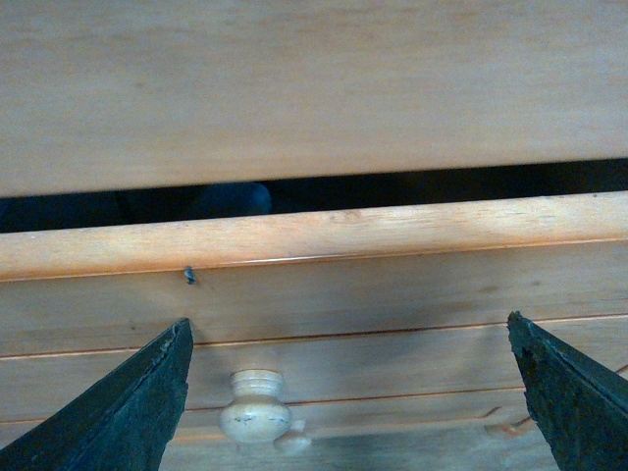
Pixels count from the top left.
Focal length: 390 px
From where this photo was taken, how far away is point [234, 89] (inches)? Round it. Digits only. 3
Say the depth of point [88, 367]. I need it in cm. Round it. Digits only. 11
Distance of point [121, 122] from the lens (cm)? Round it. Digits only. 8
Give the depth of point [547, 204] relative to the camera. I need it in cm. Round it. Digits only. 8
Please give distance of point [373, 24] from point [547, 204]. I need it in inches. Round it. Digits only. 2
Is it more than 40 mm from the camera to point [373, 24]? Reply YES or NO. YES
